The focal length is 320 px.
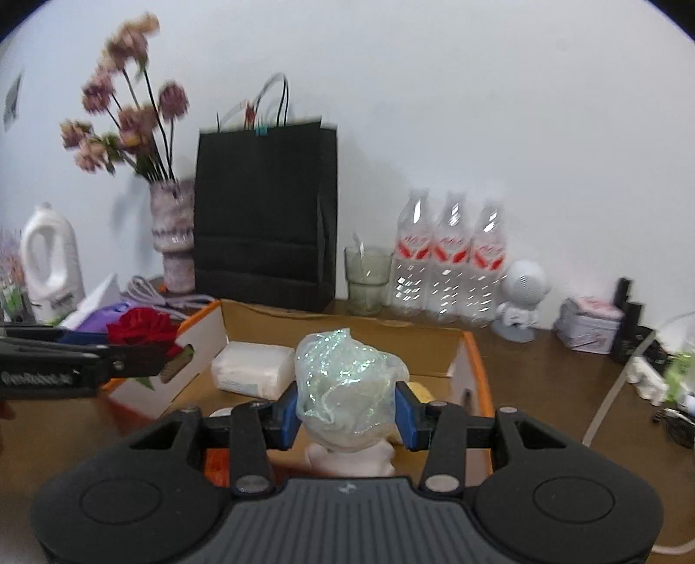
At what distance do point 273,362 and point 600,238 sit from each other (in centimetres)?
59.6

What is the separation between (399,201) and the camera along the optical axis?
54.9 centimetres

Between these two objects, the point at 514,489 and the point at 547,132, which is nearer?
the point at 514,489

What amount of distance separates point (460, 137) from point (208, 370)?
0.54 meters

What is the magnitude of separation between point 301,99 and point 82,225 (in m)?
0.90

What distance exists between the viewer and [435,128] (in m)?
0.48

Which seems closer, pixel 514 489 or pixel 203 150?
pixel 514 489

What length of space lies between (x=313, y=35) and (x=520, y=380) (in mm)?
703

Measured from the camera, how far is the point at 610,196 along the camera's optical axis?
421mm

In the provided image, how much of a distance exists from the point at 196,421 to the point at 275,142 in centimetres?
49.5

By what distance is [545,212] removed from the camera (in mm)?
478

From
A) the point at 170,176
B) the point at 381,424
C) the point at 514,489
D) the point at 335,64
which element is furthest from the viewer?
the point at 170,176

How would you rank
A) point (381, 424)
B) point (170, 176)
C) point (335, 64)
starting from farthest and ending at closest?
point (170, 176), point (335, 64), point (381, 424)

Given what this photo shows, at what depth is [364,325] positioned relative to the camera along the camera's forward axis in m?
0.39

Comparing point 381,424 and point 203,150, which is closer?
point 381,424

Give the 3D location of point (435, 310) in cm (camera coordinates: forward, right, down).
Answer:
(57.5, 15.5, -0.3)

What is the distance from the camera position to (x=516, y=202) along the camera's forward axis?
1.602ft

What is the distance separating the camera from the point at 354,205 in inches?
22.59

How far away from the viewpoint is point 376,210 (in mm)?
567

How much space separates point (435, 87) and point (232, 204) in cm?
41.0

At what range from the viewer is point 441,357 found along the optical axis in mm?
388

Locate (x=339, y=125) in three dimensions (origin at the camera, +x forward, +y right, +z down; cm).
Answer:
(51.8, -1.9, -34.0)

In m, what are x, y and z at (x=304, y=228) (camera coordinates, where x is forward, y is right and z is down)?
(0.494, -0.071, -0.131)
